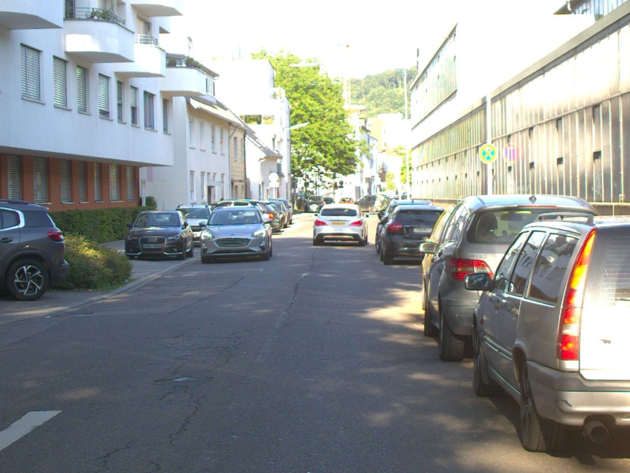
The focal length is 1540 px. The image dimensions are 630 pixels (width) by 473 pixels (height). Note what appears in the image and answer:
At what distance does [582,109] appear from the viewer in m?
33.3

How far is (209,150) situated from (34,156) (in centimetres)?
2933

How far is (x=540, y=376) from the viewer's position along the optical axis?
8934mm

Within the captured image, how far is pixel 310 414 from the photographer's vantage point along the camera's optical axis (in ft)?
35.5

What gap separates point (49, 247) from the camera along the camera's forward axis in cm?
2582

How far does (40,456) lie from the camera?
916 cm

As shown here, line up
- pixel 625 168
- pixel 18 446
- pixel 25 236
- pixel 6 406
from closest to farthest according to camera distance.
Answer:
1. pixel 18 446
2. pixel 6 406
3. pixel 25 236
4. pixel 625 168

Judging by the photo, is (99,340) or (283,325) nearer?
(99,340)

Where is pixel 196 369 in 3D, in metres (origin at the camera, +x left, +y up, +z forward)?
(1.05, -1.17, 13.68)

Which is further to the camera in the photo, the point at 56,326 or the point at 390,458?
the point at 56,326

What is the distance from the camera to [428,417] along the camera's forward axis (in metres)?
10.8

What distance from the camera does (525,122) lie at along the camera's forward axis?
44370 millimetres

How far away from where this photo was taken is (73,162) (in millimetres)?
54033

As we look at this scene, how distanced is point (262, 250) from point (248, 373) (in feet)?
88.9

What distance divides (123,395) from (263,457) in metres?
3.37

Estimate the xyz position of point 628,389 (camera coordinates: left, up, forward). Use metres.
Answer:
(-1.69, -0.82, 8.35)

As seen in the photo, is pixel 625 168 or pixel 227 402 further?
pixel 625 168

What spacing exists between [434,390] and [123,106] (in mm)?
44866

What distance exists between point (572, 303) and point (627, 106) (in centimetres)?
2052

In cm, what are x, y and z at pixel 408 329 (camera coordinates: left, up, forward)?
(-109, -108, 1810)

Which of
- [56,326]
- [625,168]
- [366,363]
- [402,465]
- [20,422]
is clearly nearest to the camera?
[402,465]

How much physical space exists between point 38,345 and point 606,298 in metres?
9.53

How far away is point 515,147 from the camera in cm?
4748
